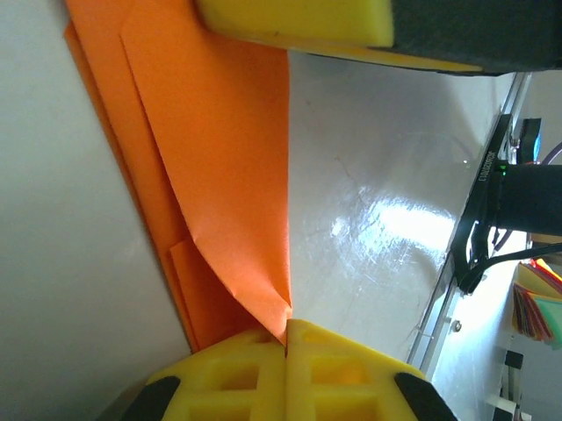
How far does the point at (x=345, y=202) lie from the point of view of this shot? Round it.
13 centimetres.

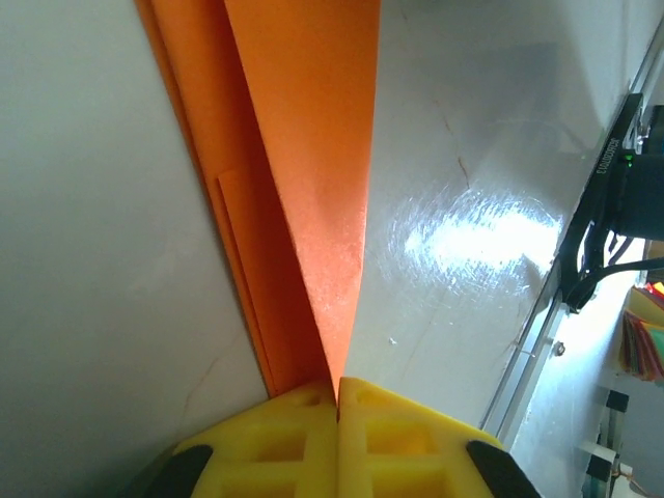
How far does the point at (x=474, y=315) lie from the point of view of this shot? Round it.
16 centimetres.

